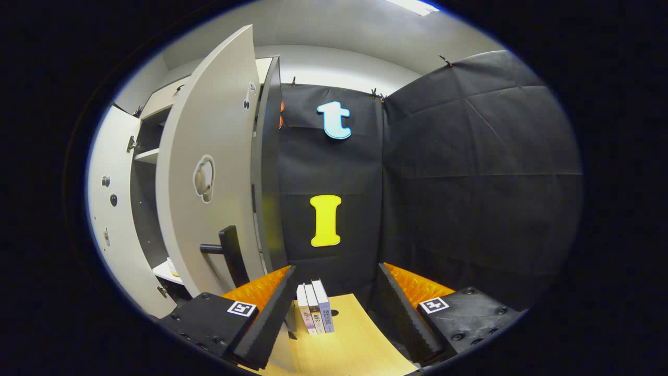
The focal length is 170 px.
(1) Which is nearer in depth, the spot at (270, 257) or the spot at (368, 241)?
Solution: the spot at (270, 257)
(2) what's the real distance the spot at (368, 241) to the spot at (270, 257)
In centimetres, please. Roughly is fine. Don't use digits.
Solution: seventy-two centimetres
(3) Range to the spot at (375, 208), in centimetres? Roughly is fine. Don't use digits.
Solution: ninety-six centimetres
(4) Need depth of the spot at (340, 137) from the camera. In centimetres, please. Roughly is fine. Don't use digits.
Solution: eighty-nine centimetres
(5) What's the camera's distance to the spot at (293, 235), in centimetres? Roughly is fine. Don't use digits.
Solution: seventy-eight centimetres
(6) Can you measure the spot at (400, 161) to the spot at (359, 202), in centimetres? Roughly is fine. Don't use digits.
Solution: thirty-four centimetres
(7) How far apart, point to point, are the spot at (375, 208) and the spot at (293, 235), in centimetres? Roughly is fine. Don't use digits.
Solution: fifty centimetres
